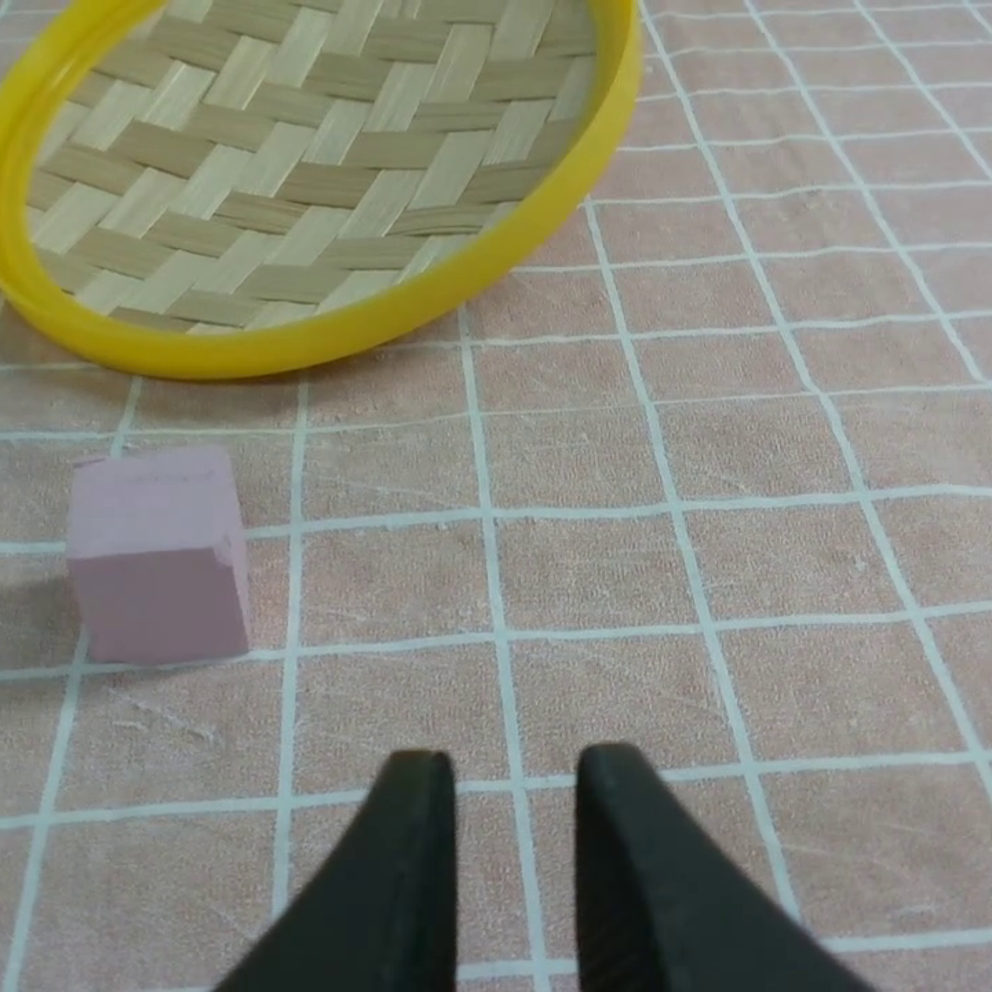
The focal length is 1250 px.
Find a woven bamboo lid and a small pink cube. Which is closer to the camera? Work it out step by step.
Woven bamboo lid: pixel (296, 142), depth ≈ 42.4 cm
Small pink cube: pixel (155, 525), depth ≈ 26.4 cm
Compare the depths: 26.4 < 42.4
Closer to the camera: small pink cube
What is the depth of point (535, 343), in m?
0.369
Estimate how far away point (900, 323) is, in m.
0.371
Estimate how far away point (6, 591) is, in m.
0.299
